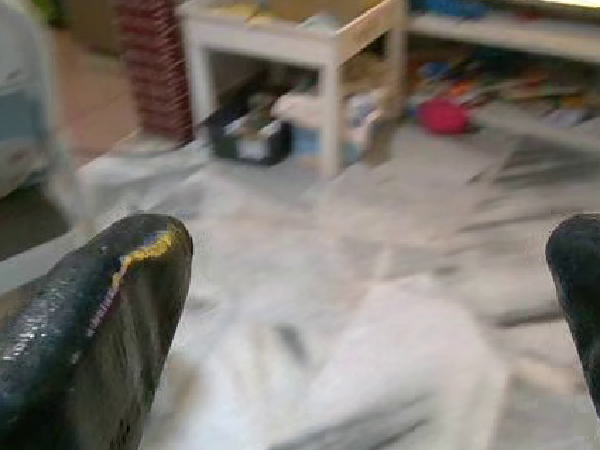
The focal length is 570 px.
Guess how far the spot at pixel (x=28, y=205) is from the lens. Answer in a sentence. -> The scene depth at the spot at pixel (x=28, y=205) is 81.1 cm.
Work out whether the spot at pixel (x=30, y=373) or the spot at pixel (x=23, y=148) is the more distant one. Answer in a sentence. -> Of the spot at pixel (x=30, y=373) and the spot at pixel (x=23, y=148), the more distant from the viewpoint is the spot at pixel (x=23, y=148).
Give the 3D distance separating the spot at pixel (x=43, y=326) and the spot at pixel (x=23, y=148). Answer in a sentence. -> The actual distance between the spot at pixel (x=43, y=326) and the spot at pixel (x=23, y=148) is close to 78.1 cm.
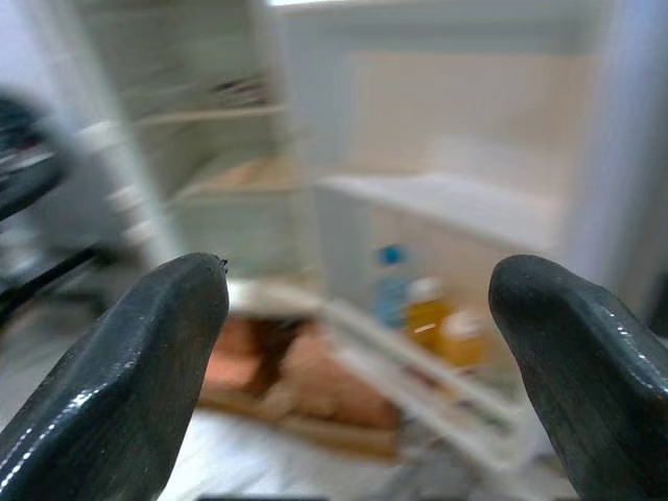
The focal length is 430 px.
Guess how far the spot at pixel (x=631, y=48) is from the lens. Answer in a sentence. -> The scene depth at the spot at pixel (x=631, y=48) is 26.2 cm.
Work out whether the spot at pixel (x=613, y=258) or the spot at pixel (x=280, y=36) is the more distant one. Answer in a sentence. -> Of the spot at pixel (x=613, y=258) and the spot at pixel (x=280, y=36), the more distant from the viewpoint is the spot at pixel (x=280, y=36).
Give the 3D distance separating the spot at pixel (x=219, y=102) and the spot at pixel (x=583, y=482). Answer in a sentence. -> The actual distance between the spot at pixel (x=219, y=102) and the spot at pixel (x=583, y=482) is close to 86.0 cm.
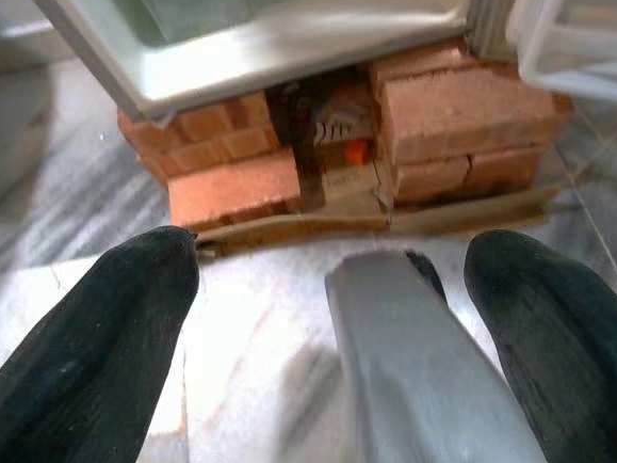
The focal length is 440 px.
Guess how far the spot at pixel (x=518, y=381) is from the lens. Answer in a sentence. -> The scene depth at the spot at pixel (x=518, y=381) is 8.3 cm.
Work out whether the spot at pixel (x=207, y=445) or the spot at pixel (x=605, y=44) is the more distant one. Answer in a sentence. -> Of the spot at pixel (x=207, y=445) and the spot at pixel (x=605, y=44), the more distant from the viewpoint is the spot at pixel (x=207, y=445).
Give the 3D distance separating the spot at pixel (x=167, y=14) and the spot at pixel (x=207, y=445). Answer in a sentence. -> The actual distance between the spot at pixel (x=167, y=14) and the spot at pixel (x=207, y=445) is close to 54.0 cm.
